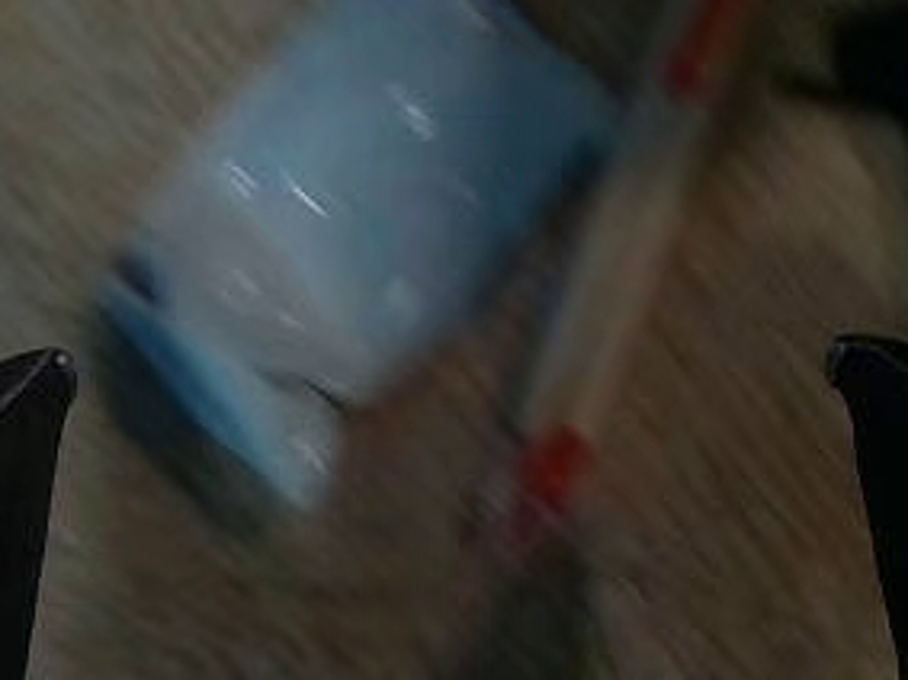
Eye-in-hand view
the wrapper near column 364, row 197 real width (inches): 1.5
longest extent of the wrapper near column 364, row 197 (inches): 2.7
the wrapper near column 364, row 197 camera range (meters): 0.155
